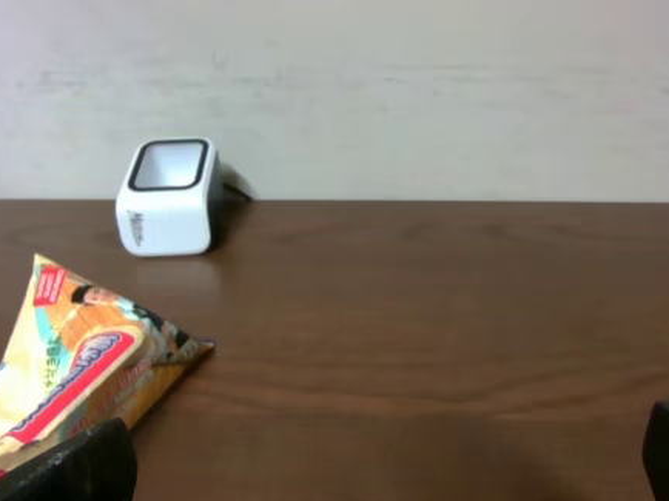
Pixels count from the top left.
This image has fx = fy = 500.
If I add a logo on one half, which half keeps it off the snack packet at (97, 355), left or right? Answer: right
In an image editor, if I drag the white barcode scanner horizontally until it overlaps the gripper, which direction, right or left, do I drag? Answer: right
To focus on the white barcode scanner instead of the snack packet at (97, 355), should a photographer set the lens farther or nearer? Answer: farther
Is the white barcode scanner closer to the image's left edge than to its right edge? Answer: yes
